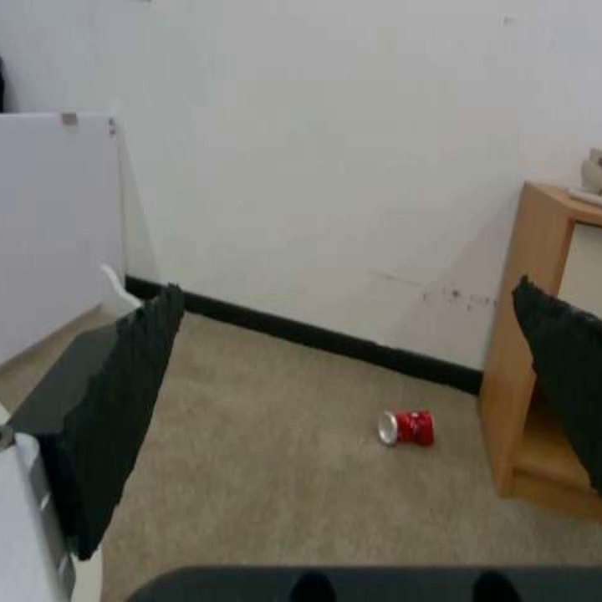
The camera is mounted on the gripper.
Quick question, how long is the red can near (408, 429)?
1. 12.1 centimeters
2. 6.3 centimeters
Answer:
1.
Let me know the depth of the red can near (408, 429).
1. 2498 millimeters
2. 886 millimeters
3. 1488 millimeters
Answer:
2.
